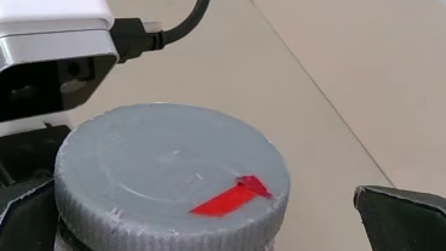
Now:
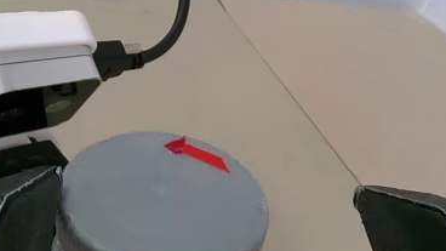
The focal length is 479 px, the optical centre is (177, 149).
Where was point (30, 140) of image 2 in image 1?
[45, 124]
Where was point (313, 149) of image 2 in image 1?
[339, 141]
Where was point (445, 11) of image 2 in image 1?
out of view
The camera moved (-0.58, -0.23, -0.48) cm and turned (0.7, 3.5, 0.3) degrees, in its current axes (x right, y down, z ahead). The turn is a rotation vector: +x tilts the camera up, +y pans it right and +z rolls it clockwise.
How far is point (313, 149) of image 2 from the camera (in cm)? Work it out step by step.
In image 1: (339, 141)
Lens distortion: small
With the camera's turn undone = (339, 141) rotated by (-0.7, -3.5, -0.3) degrees = (307, 146)
Shift in x = 307 - 313 = -6 px, too small to triangulate
Estimated depth ~ 42.2 cm
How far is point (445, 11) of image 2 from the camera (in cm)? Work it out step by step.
In image 1: out of view, so can't triangulate
Estimated depth ~ 78.2 cm
